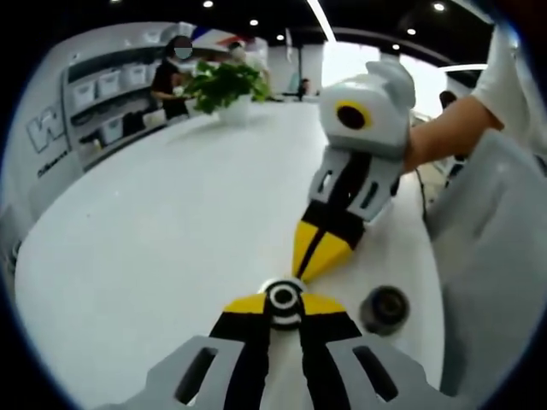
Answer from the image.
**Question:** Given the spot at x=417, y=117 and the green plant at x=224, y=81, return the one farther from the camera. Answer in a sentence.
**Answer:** Between the spot at x=417, y=117 and the green plant at x=224, y=81, the greater distance from the camera belongs to the spot at x=417, y=117.

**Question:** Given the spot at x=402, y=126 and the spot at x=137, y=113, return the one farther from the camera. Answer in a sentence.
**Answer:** Between the spot at x=402, y=126 and the spot at x=137, y=113, the greater distance from the camera belongs to the spot at x=137, y=113.

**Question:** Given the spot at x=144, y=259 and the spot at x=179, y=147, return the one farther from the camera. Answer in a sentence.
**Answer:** Between the spot at x=144, y=259 and the spot at x=179, y=147, the greater distance from the camera belongs to the spot at x=179, y=147.

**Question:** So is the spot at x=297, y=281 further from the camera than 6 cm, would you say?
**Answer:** yes

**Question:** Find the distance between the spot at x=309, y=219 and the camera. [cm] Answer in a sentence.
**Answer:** Measured from the camera, the spot at x=309, y=219 is 15.3 cm away.

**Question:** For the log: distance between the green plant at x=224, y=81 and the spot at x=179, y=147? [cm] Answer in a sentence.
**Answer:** The spot at x=179, y=147 lies at a distance from the green plant at x=224, y=81 of about 29.9 cm.

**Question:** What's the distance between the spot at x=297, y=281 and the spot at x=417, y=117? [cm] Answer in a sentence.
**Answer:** The straight-line distance between the spot at x=297, y=281 and the spot at x=417, y=117 is 546.8 cm.

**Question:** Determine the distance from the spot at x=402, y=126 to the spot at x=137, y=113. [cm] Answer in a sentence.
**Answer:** Taking depth into account, the spot at x=402, y=126 and the spot at x=137, y=113 are 238.3 cm apart.

